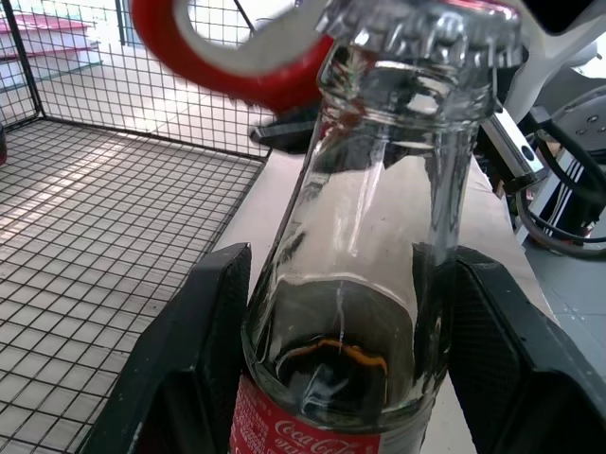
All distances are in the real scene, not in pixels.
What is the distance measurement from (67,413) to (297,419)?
0.148 meters

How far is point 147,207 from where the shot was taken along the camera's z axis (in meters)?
0.299

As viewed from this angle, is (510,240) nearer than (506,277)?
No

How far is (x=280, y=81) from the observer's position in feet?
0.254

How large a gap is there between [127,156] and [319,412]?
36.2 centimetres

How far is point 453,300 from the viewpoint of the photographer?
7.7cm

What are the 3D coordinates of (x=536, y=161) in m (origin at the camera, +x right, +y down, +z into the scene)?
(0.076, -0.022, 0.121)

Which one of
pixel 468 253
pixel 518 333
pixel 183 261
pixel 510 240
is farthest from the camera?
pixel 510 240

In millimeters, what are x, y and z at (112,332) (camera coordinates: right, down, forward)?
(-103, 56, 201)

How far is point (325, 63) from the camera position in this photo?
2.79 inches

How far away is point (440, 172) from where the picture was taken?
0.236 ft

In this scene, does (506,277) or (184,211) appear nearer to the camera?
(506,277)

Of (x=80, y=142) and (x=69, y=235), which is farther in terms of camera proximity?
(x=80, y=142)

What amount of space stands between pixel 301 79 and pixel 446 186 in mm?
36

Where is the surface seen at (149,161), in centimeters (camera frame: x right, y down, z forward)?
(-15.0, -6.5, 36.5)

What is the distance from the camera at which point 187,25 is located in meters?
0.067

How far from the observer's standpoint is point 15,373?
0.580 ft

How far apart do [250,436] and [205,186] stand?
0.281 meters

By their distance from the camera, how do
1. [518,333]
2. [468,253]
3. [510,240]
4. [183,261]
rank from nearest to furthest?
1. [518,333]
2. [468,253]
3. [183,261]
4. [510,240]

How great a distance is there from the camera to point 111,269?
0.239 m

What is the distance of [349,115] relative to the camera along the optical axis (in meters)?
0.070

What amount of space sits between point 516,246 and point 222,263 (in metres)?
0.304

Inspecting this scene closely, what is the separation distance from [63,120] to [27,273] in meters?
0.252
